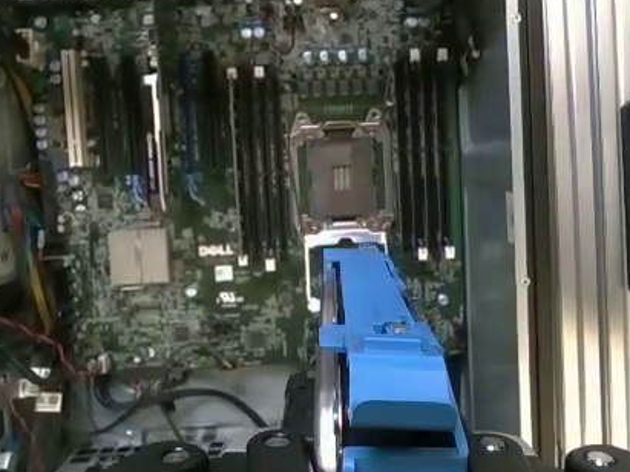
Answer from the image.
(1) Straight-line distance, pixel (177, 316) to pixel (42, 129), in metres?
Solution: I get 0.18 m.
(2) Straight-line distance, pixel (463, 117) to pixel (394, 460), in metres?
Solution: I get 0.40 m.
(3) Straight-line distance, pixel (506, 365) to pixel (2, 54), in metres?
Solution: I get 0.40 m.
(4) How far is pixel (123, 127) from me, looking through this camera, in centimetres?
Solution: Roughly 47 cm from the viewpoint.
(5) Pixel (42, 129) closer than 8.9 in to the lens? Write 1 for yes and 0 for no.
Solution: 0
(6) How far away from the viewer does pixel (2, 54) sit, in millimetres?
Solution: About 426 mm from the camera.
